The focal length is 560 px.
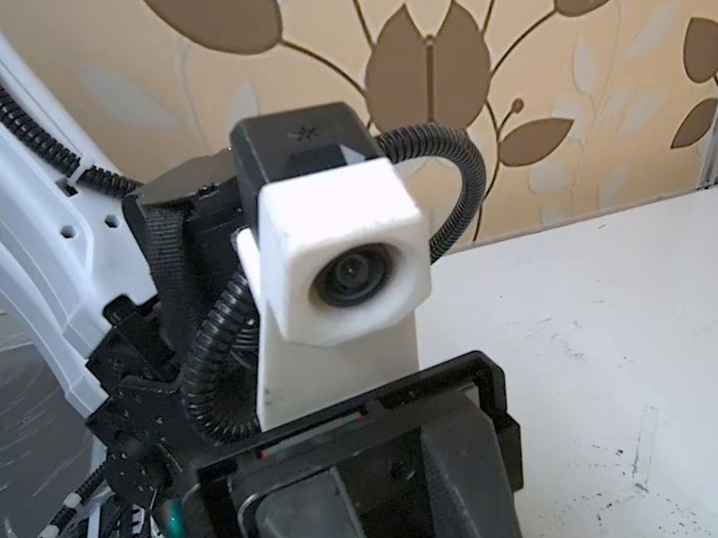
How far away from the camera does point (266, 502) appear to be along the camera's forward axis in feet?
0.479

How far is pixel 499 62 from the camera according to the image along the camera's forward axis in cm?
64.9

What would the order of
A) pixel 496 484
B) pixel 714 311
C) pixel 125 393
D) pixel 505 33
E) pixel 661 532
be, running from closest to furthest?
pixel 496 484
pixel 125 393
pixel 661 532
pixel 714 311
pixel 505 33

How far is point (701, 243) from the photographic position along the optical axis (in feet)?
2.109

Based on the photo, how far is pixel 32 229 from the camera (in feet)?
0.942

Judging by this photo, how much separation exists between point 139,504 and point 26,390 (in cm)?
28.5

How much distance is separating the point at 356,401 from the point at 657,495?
0.338m

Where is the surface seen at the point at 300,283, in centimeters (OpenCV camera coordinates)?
(-1.0, 0.3, 11.7)

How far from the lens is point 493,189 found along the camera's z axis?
737 mm

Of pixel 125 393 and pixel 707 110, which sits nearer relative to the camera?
pixel 125 393

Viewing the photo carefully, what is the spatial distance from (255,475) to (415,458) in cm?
4.4

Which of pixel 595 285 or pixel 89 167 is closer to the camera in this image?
pixel 89 167

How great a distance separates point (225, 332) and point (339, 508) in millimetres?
61

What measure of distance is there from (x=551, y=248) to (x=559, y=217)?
5.93 inches

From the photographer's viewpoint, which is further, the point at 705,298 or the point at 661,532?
the point at 705,298

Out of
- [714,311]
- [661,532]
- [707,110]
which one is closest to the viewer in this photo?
[661,532]

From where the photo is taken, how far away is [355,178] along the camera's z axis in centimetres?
12.3

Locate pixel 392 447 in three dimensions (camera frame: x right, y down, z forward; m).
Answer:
(0.011, 0.047, 0.157)

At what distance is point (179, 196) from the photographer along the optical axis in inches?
8.61

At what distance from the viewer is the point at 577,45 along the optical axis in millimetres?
663

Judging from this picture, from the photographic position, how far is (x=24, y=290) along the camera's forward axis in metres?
0.319

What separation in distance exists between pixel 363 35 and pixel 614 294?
0.373 meters

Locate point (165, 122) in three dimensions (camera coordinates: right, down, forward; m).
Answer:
(-0.182, -0.134, 0.595)
